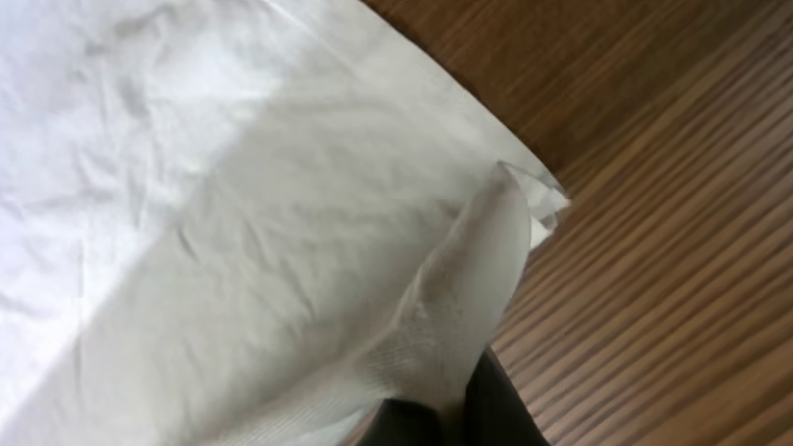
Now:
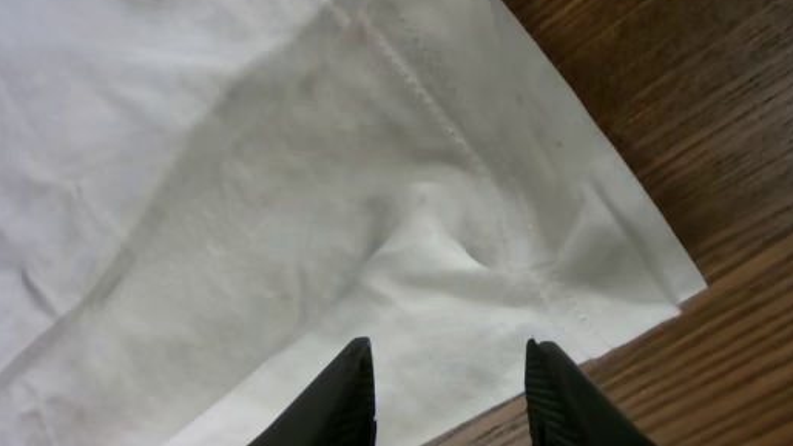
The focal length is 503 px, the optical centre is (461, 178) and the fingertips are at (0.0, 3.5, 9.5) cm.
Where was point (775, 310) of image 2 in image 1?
[614, 214]
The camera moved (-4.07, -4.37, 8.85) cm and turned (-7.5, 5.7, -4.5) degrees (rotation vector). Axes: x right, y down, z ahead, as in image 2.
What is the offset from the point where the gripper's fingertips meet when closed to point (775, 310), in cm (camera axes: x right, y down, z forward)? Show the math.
Same point in image 1: (614, 214)
Lens distortion: small
Without the rotation = (614, 214) rotated by (7.5, -5.7, 4.5) degrees = (560, 158)
Shift in x = 560 - 775 = -215 px
Pixels from centre = 560 - 461 = 99 px
Depth = (focal length * move right - pixels from centre * move ahead) / shift = (503 * (-4.07) - 99 * 8.85) / (-215) = (-2047.21 - 876.15) / (-215) = -2923.36 / (-215) = 13.6 cm
Right of the camera = (x - centre x) * depth / focal length = (775 - 461) * 13.6 / 503 = 8.5 cm
Down from the camera = (y - centre y) * depth / focal length = (310 - 178) * 13.6 / 503 = 3.6 cm
From the fingertips = (right, down, depth) - fingertips = (8.5, 3.6, 13.6) - (0.0, 3.5, 9.5) = (8.5, 0.1, 4.1) cm
Would closing now pinch that exact spot? no
